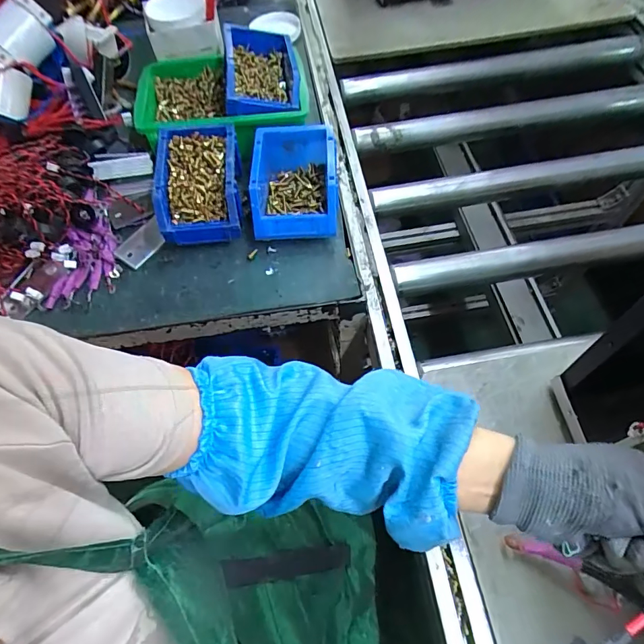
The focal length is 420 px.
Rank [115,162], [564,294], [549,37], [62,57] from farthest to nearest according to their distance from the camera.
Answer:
[564,294], [549,37], [62,57], [115,162]

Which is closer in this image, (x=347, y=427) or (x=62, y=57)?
(x=347, y=427)

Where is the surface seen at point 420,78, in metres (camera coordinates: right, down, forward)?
(0.189, -0.469, 0.812)

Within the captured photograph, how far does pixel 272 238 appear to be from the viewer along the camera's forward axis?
551mm

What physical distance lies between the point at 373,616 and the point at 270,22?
3.589 feet

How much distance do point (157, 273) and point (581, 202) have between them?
0.93 metres

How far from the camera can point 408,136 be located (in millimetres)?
751

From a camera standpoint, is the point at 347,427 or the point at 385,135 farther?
the point at 385,135

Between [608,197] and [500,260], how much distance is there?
0.58 metres

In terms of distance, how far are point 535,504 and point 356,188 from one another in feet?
1.66

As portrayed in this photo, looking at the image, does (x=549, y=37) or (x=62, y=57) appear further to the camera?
(x=549, y=37)

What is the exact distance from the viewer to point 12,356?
20.2 centimetres

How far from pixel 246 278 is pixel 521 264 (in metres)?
0.38

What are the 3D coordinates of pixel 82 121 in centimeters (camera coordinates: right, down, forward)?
(-37.6, -31.5, 66.3)

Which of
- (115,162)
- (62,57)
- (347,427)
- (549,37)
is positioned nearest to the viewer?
(347,427)

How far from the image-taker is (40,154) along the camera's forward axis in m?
0.59

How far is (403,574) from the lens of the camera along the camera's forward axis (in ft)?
1.82

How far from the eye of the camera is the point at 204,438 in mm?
271

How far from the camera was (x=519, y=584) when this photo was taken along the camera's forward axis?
0.38 m

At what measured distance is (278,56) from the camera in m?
0.67

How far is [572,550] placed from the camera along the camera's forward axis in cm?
26.6

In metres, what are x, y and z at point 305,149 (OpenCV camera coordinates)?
(-0.023, -0.242, 0.593)

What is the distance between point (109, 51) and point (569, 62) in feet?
2.78
